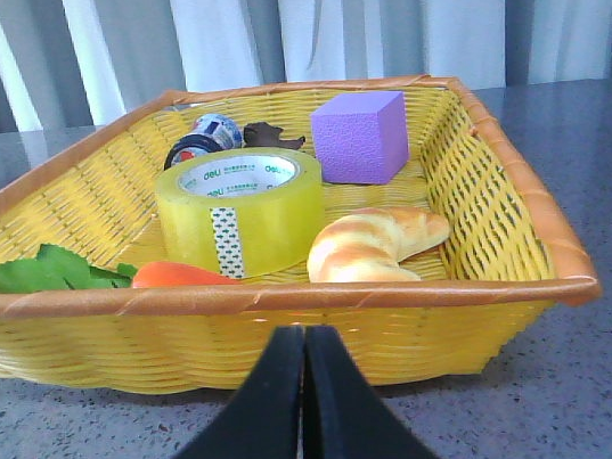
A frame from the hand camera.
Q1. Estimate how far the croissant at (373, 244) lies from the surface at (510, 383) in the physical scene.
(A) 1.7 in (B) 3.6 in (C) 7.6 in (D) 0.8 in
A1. B

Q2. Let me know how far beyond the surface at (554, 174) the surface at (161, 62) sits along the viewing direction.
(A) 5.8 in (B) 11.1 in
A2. B

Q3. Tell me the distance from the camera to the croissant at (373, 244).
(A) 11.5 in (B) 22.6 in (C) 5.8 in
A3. A

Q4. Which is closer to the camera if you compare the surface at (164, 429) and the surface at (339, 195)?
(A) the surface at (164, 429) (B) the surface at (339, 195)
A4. A

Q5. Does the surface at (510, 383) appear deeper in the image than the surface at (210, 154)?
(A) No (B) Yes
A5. A

